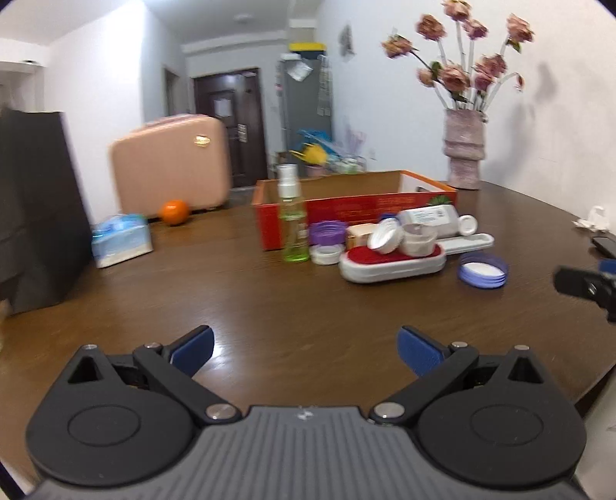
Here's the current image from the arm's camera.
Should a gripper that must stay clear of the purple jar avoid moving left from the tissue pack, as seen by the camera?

no

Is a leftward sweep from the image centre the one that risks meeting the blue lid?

no

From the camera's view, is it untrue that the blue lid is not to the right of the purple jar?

yes

